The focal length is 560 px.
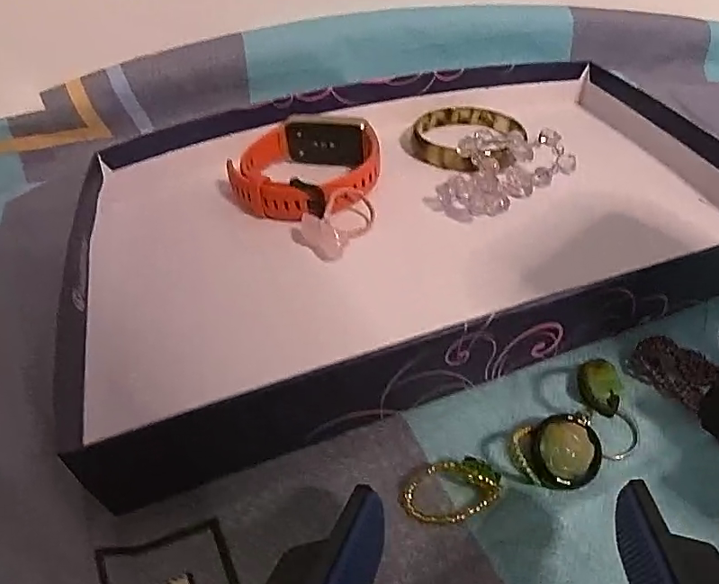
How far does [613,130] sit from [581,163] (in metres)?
0.056

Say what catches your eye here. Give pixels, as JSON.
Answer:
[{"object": "rings", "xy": [539, 454]}]

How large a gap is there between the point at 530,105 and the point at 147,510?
29.7 cm

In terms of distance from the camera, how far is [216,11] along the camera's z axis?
0.332 meters

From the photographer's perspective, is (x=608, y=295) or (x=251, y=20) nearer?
(x=608, y=295)

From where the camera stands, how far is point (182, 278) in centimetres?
21.7

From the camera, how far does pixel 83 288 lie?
7.38 inches

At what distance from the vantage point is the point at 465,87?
30.2 centimetres

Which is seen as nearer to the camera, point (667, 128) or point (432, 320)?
point (432, 320)

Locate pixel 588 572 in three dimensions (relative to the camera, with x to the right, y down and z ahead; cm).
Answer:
(5.6, 7.2, 11.9)

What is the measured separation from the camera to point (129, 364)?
18.5 cm

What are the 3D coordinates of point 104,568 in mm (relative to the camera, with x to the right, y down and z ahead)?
(-77, 73, 131)

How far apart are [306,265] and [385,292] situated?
35 mm

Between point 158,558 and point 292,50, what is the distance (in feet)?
1.028

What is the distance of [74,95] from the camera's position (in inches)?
12.41

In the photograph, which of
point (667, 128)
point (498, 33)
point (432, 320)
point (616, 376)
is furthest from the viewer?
point (498, 33)

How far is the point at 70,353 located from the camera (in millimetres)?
158

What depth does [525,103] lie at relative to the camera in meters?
0.316
